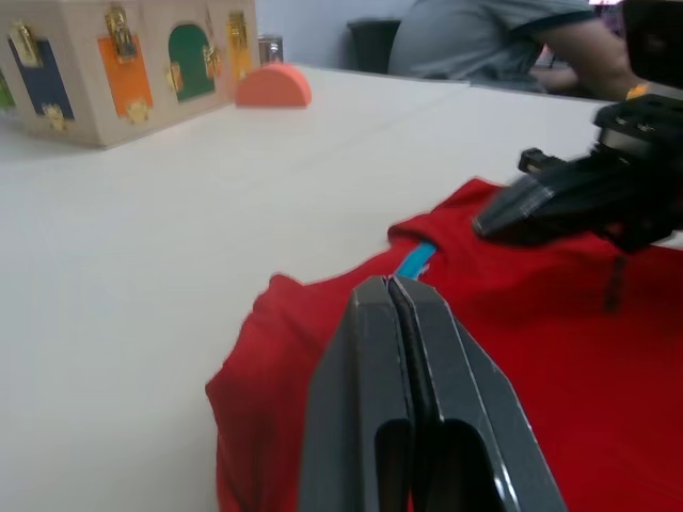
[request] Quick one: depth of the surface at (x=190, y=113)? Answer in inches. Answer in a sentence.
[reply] From where the picture was taken, the surface at (x=190, y=113) is about 19.5 inches away.
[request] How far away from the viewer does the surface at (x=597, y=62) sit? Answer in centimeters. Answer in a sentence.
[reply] Relative to the camera, the surface at (x=597, y=62) sits at a depth of 84.4 centimeters.
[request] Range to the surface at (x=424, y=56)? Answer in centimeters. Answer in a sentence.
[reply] Seen from the camera, the surface at (x=424, y=56) lies at a depth of 93.0 centimeters.
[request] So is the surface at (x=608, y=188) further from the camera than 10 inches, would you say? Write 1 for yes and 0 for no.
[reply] 0
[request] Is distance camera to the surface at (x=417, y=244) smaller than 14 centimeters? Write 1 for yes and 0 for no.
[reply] 0
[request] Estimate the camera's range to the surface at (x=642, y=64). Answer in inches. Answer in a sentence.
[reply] The camera is separated from the surface at (x=642, y=64) by 7.6 inches.
